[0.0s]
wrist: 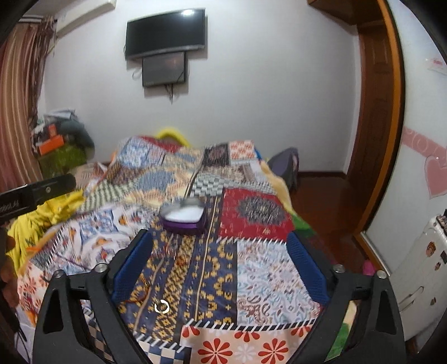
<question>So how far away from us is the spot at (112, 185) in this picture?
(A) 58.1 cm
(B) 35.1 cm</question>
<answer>(A) 58.1 cm</answer>
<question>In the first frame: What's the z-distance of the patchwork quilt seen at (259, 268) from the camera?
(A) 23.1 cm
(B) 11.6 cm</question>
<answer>(A) 23.1 cm</answer>
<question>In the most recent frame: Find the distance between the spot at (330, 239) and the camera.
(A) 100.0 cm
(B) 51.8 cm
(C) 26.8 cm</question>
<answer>(A) 100.0 cm</answer>
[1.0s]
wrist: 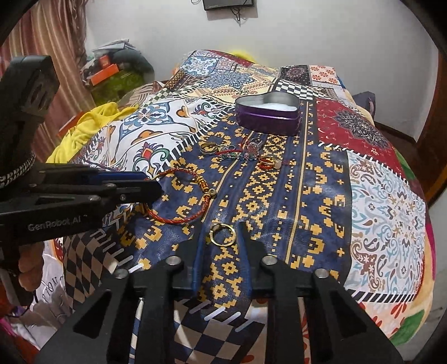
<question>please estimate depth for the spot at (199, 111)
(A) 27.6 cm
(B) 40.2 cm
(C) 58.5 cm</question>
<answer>(A) 27.6 cm</answer>
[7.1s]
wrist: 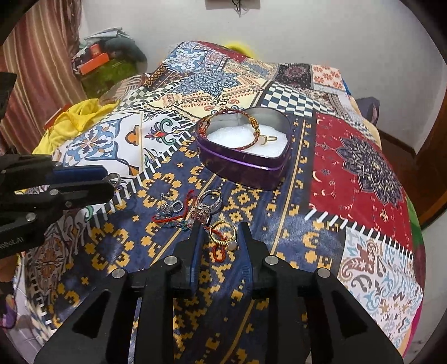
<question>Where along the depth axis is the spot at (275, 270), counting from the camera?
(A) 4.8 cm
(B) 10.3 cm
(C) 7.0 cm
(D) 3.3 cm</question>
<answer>(C) 7.0 cm</answer>
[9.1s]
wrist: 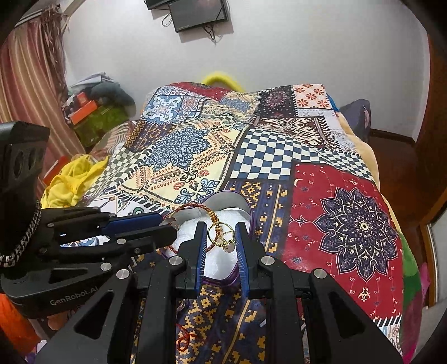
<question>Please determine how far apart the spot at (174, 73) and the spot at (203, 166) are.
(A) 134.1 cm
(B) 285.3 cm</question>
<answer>(A) 134.1 cm</answer>
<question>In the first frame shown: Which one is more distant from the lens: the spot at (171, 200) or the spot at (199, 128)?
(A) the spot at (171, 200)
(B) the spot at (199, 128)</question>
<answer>(B) the spot at (199, 128)</answer>
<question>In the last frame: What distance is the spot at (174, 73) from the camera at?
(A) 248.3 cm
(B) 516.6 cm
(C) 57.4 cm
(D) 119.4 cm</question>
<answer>(D) 119.4 cm</answer>
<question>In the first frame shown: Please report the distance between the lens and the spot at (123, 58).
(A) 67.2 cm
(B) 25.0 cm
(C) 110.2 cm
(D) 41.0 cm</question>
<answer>(C) 110.2 cm</answer>
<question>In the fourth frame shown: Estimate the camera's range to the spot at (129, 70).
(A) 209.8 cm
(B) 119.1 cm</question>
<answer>(B) 119.1 cm</answer>
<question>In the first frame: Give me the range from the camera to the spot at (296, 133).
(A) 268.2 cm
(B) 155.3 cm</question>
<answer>(B) 155.3 cm</answer>
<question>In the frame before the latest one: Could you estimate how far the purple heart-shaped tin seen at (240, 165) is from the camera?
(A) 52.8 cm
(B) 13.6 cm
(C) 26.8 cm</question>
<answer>(B) 13.6 cm</answer>
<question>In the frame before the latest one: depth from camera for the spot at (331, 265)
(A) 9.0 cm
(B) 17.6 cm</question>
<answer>(A) 9.0 cm</answer>
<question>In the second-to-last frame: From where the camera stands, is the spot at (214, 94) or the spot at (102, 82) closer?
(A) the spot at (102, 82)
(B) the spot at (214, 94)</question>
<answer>(B) the spot at (214, 94)</answer>
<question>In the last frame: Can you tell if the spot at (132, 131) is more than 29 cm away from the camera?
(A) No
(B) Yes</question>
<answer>(B) Yes</answer>
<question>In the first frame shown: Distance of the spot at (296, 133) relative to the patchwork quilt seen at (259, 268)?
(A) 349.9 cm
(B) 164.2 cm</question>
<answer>(B) 164.2 cm</answer>
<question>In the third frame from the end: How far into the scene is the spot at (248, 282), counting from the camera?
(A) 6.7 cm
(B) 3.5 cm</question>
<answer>(A) 6.7 cm</answer>
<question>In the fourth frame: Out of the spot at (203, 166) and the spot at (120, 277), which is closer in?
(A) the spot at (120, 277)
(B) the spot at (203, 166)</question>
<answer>(A) the spot at (120, 277)</answer>
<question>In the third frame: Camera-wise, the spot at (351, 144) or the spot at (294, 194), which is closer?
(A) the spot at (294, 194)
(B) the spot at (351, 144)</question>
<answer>(A) the spot at (294, 194)</answer>
